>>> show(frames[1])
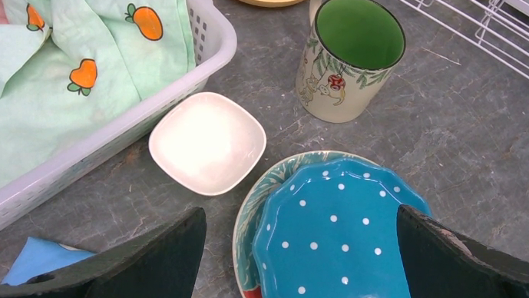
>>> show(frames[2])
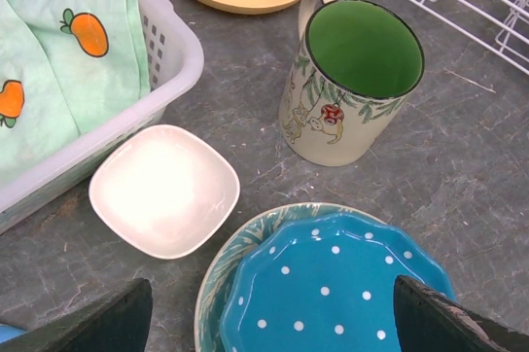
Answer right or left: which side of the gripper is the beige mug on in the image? right
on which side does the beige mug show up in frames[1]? right
